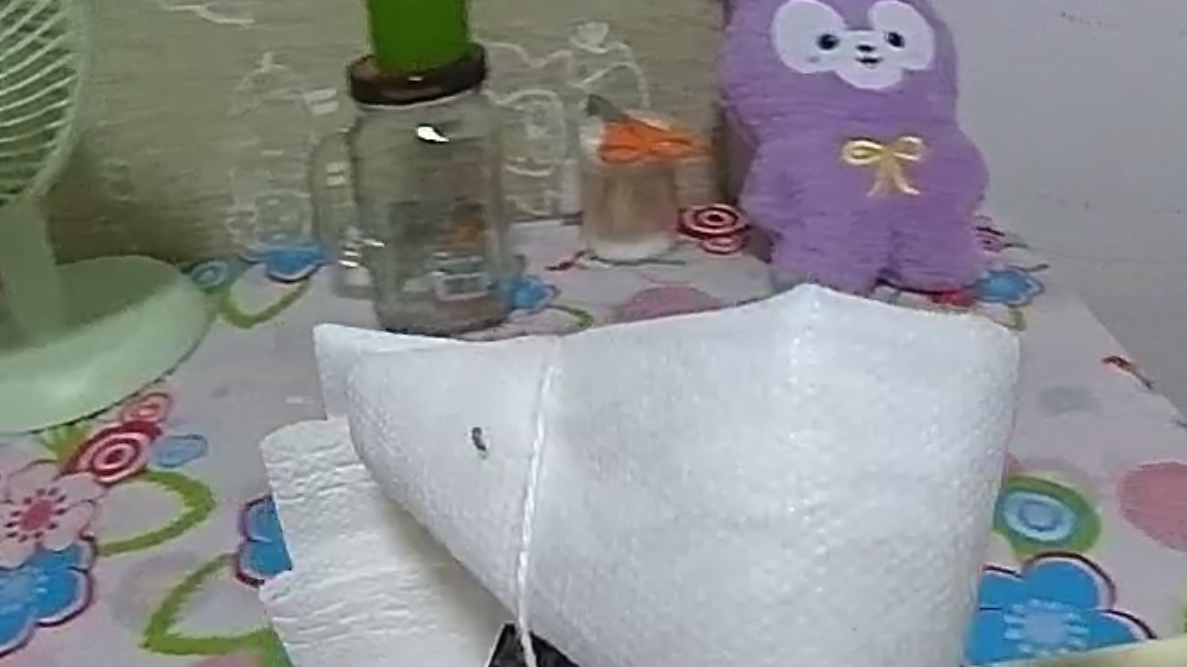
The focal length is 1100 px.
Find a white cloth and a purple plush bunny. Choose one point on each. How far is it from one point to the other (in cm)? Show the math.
White cloth: at (739, 510), depth: about 8.4 cm
Purple plush bunny: at (867, 179), depth: about 56.3 cm
Difference across the image: about 13.9 cm
Depth difference = 56.3 - 8.4 = 47.9 cm
Straight-line distance = sqrt(difference across the image^2 + depth difference^2) = sqrt(13.9^2 + 47.9^2) = 49.9 cm
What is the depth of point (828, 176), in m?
0.565
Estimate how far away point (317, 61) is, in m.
0.615
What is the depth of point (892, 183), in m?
0.564
